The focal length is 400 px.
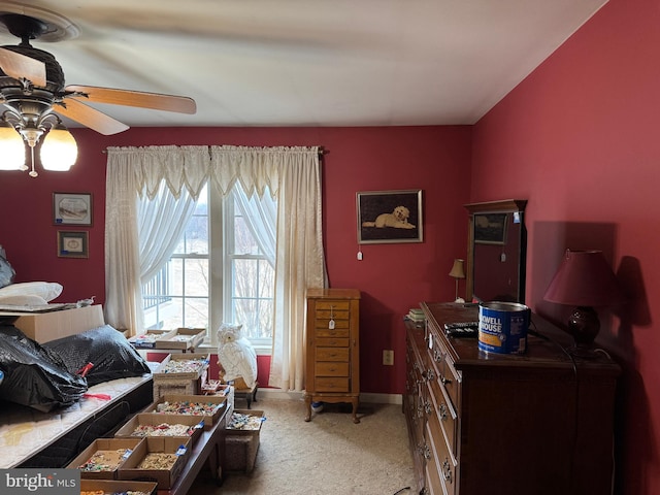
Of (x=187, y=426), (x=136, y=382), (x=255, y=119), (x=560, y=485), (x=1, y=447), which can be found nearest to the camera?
(x=560, y=485)

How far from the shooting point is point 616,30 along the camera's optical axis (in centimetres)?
146

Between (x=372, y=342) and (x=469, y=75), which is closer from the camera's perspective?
(x=469, y=75)

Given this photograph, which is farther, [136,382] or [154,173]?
[154,173]

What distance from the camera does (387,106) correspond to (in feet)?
9.72

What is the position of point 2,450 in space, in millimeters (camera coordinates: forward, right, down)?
(1923, -1558, 964)

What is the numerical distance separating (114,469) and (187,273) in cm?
221

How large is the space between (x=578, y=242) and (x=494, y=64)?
1070mm

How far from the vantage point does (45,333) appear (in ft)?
8.97

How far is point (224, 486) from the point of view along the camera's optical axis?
2508mm

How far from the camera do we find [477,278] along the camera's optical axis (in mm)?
2650

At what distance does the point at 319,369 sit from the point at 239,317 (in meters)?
1.02

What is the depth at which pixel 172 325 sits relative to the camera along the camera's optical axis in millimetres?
3953

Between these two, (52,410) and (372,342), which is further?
(372,342)

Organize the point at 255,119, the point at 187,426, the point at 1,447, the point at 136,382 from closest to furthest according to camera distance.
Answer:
the point at 1,447 < the point at 187,426 < the point at 136,382 < the point at 255,119

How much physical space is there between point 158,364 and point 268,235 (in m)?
1.41

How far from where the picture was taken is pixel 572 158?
1757 millimetres

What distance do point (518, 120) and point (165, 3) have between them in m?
1.99

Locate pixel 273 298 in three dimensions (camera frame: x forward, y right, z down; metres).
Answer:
(3.72, -0.52, 0.47)

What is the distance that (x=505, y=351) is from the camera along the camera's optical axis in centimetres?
137

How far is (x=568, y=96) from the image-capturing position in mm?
1812

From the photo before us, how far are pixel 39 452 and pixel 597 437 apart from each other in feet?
7.87

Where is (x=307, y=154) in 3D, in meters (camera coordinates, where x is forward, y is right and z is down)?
(3.60, -0.20, -0.83)
